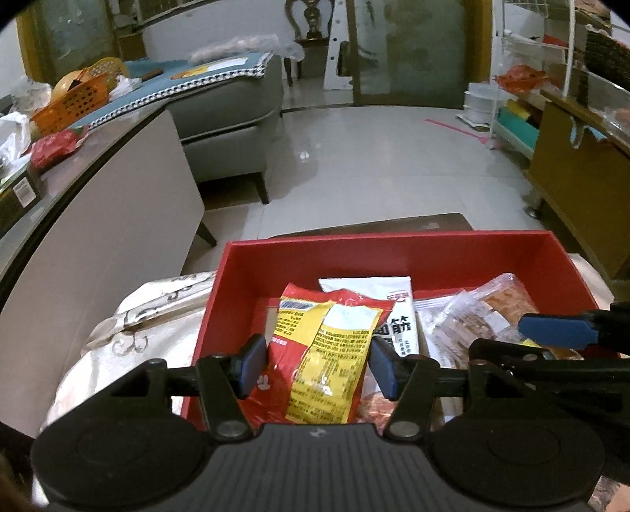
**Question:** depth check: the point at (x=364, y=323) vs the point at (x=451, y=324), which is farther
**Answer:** point at (x=451, y=324)

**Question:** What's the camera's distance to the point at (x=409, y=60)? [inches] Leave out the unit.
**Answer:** 50.2

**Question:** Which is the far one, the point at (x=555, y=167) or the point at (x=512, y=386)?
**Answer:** point at (x=555, y=167)

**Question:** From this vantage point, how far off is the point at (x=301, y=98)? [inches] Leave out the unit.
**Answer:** 66.5

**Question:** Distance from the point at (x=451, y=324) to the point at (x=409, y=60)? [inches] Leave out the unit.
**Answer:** 67.2

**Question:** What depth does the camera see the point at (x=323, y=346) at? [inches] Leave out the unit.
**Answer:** 5.8

